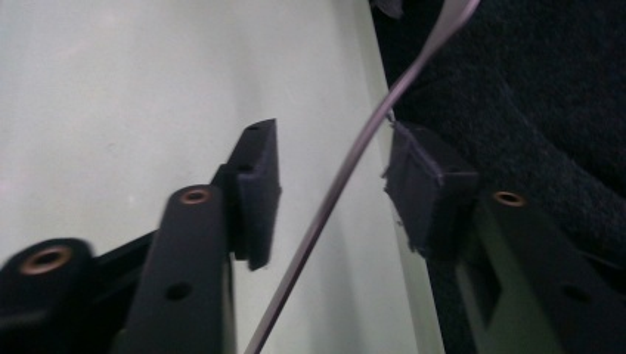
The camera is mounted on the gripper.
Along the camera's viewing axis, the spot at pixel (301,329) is 17 cm out.
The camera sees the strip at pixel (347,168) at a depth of 20 cm.
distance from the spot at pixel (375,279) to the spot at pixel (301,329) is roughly 5 cm
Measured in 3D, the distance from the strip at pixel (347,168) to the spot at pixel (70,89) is 19 cm.
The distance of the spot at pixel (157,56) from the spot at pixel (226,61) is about 5 cm.
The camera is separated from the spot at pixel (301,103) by 21 cm.
